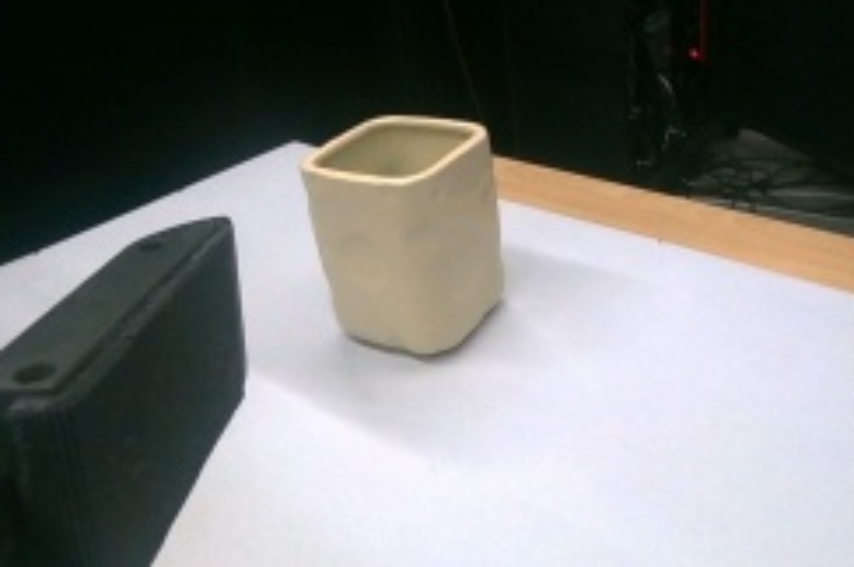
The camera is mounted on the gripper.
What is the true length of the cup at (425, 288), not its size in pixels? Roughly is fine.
My estimate is 13 centimetres.
